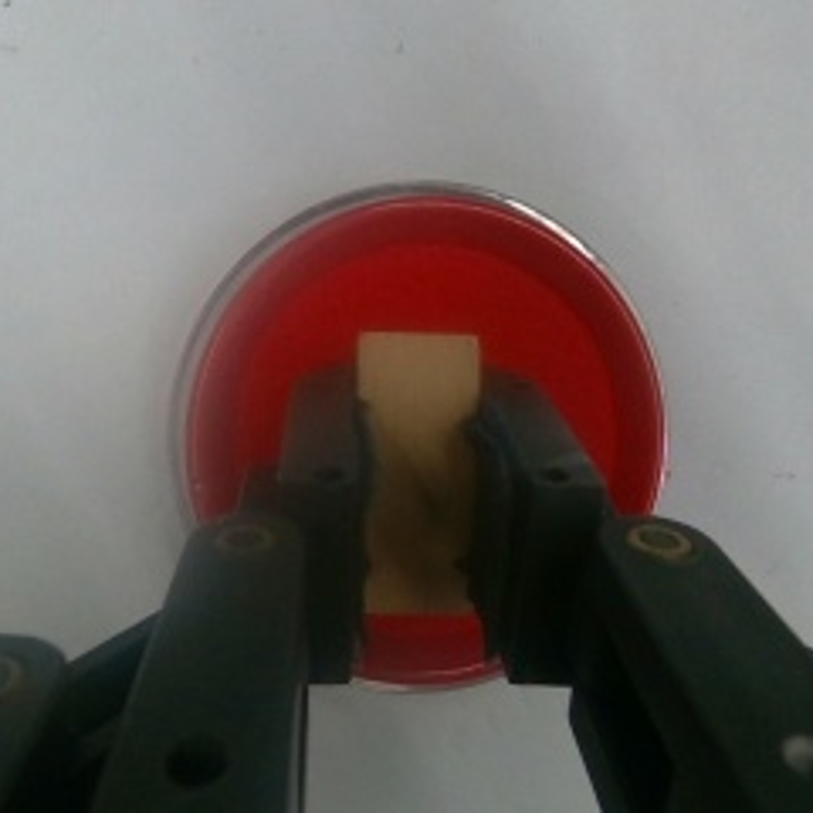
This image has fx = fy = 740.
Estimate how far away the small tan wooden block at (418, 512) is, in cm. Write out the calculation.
Real span ≈ 3.5 cm
Endpoints: (418, 337), (418, 611)
Span in the image = 611 - 337 = 274 px
Distance = focal length · real span / span in the image = 740 · 3.5 / 274 = 9.5 cm
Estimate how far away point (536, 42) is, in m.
0.128
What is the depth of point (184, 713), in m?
0.052
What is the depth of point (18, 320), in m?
0.118
